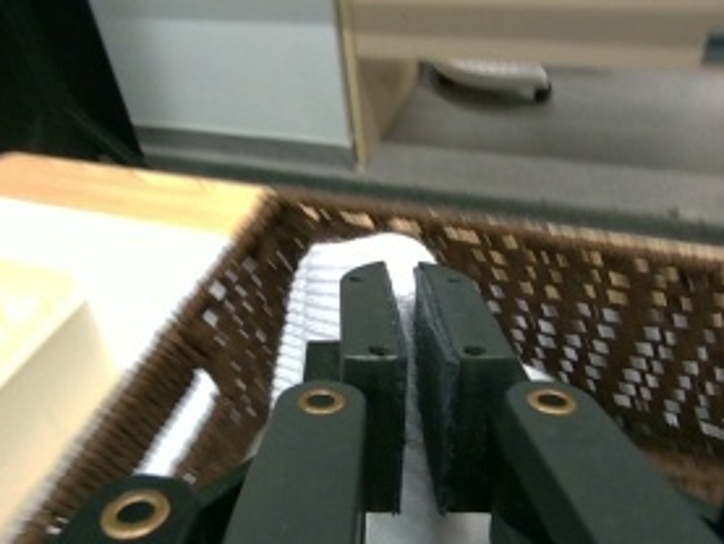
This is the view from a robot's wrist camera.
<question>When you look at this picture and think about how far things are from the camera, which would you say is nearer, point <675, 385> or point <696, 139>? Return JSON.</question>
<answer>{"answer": "point <675, 385>"}</answer>
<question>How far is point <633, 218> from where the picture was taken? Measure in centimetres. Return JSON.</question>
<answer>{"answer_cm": 135.9}</answer>
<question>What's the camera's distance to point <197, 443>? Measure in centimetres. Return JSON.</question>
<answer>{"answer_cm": 23.7}</answer>
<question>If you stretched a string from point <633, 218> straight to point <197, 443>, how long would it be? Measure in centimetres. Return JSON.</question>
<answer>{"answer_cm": 134.6}</answer>
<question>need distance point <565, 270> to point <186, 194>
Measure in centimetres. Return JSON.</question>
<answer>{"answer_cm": 39.4}</answer>
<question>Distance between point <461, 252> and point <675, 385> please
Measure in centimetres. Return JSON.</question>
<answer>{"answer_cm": 12.4}</answer>
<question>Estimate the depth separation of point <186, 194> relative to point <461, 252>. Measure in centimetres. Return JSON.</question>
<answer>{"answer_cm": 27.7}</answer>
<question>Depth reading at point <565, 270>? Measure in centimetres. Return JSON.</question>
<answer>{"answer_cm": 25.0}</answer>
